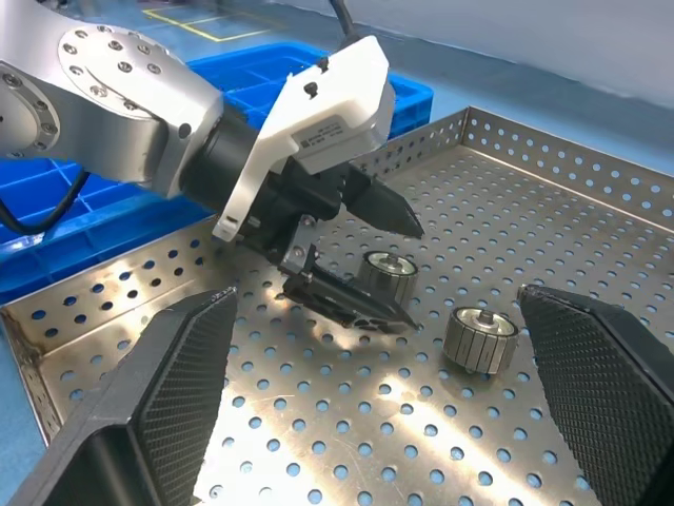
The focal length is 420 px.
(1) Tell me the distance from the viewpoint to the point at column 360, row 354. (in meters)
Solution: around 0.237 meters
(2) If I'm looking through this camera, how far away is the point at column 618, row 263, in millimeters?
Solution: around 306 millimeters
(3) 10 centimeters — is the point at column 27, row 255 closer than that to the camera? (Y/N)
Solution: N
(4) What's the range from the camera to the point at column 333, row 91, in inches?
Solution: around 6.5 inches
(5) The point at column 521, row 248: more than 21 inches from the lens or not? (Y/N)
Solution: N
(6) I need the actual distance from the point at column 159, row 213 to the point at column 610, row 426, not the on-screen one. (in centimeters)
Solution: around 24.9 centimeters
